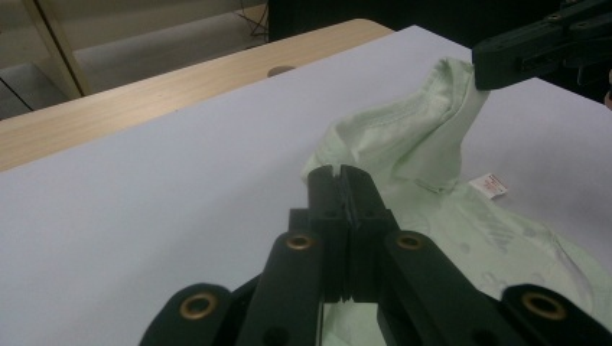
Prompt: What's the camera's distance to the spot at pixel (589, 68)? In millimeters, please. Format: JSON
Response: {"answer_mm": 164}

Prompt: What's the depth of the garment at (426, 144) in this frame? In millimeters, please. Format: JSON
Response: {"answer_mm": 194}

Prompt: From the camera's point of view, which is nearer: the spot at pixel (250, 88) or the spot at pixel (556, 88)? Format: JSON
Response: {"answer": "spot at pixel (250, 88)"}

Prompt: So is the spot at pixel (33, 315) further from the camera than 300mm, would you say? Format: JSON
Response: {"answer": false}

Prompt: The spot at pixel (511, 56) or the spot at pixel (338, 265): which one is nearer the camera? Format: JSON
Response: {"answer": "spot at pixel (338, 265)"}

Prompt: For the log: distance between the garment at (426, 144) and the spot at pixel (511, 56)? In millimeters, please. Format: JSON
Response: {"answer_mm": 63}

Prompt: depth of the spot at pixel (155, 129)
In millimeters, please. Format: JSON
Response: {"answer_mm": 267}

